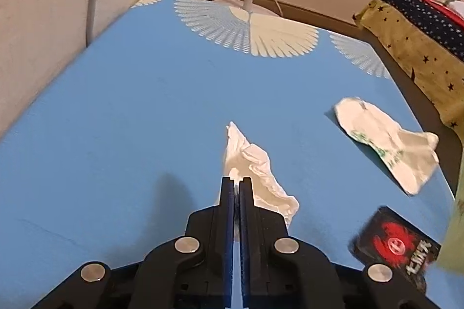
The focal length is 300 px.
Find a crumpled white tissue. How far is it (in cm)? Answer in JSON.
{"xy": [262, 178], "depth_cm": 15.2}
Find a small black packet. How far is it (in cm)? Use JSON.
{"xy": [396, 244], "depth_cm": 22.0}
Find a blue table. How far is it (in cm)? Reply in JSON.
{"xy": [81, 134], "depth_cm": 24.0}
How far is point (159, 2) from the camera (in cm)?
49.6
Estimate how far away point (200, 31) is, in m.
0.451
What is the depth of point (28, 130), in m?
0.219
